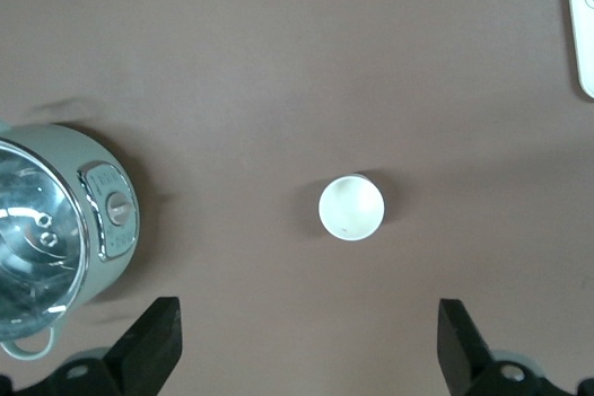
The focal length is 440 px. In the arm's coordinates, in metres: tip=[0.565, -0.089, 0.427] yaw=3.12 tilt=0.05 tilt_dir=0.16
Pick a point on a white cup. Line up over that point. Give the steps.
White cup: pixel (351, 205)
Going straight down, the gripper lands at: (342, 180)
Offset right in the image ≈ 0.011 m
Offset up in the image ≈ -0.032 m
Image right, in the arm's axes = (cos(yaw), sin(yaw)) = (cos(3.12), sin(3.12)) = (-1.000, 0.022)
Image up, in the arm's axes = (-sin(yaw), cos(yaw)) = (-0.022, -1.000)
Move = offset right × image right + offset up × image up = 0.011 × (-1.000, 0.022) + (-0.032) × (-0.022, -1.000) = (-0.010, 0.032) m
Target = tip + move = (0.565, -0.089) + (-0.010, 0.032) = (0.555, -0.057) m
Length of the move = √((-0.010)² + 0.032²) = 0.034 m
Lined up to begin with (within 0.02 m)? 0.034 ≥ 0.02, so no
